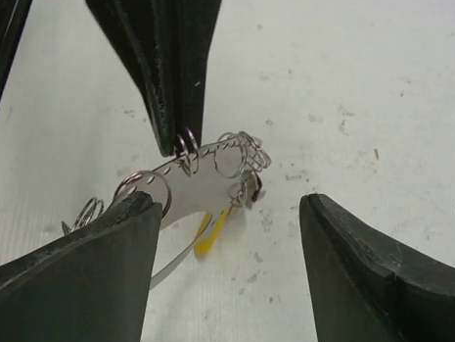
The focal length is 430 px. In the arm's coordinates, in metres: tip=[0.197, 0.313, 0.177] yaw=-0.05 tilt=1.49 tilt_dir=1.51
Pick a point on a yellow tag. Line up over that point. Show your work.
Yellow tag: at (204, 245)
Going straight down, the gripper lands at: (178, 324)
Gap right in the image ≈ 0.015 m
Gap up in the image ≈ 0.059 m
Image right, in the arm's axes = (cos(yaw), sin(yaw)) = (cos(-0.05), sin(-0.05)) = (0.999, -0.050)
Image up, in the arm's axes = (-sin(yaw), cos(yaw)) = (0.050, 0.999)
Move = gap right × image right + gap up × image up = 0.015 × (0.999, -0.050) + 0.059 × (0.050, 0.999) = (0.018, 0.058) m
Target = tip + move = (0.197, 0.313) + (0.018, 0.058) = (0.215, 0.371) m
Distance to move = √(0.018² + 0.058²) = 0.061 m
Lined up already (within 0.02 m)? 0.061 ≥ 0.02, so no
